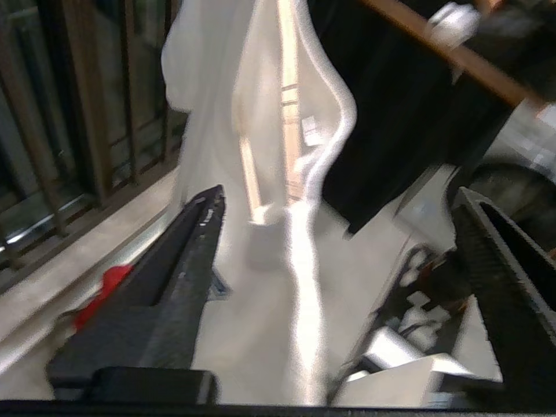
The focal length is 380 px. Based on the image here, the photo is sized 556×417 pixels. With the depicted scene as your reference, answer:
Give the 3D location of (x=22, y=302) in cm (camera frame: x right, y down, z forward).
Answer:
(-57.8, 21.3, 88.9)

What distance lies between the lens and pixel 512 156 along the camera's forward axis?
3.697 ft

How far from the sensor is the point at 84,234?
107.0cm

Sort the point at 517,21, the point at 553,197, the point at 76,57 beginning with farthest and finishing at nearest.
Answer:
the point at 553,197
the point at 76,57
the point at 517,21

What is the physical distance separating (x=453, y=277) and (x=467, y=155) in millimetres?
240

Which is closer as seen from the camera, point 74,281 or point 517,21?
point 517,21

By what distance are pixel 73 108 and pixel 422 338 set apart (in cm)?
86.1

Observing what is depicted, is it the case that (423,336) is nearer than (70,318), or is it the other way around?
(423,336)

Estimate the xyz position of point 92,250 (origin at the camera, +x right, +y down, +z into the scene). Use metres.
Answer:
(-0.501, 0.114, 1.053)

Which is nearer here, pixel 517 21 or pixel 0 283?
pixel 517 21

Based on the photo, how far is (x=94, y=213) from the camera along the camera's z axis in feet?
3.552

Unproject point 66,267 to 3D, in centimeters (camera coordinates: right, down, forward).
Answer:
(-54.2, 15.2, 100.3)

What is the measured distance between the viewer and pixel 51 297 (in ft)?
3.069

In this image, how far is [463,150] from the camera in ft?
2.253

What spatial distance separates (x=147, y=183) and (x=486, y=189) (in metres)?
1.128

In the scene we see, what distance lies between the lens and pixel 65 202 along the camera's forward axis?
40.26 inches

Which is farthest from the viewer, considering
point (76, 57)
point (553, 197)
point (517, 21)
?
point (553, 197)

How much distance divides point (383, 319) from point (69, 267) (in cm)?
80.9

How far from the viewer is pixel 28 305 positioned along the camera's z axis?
2.919 feet

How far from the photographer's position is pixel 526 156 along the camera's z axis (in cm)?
110.3

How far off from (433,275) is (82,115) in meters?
0.811

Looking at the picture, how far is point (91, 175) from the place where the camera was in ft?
3.296

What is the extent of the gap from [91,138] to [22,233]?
0.293 metres
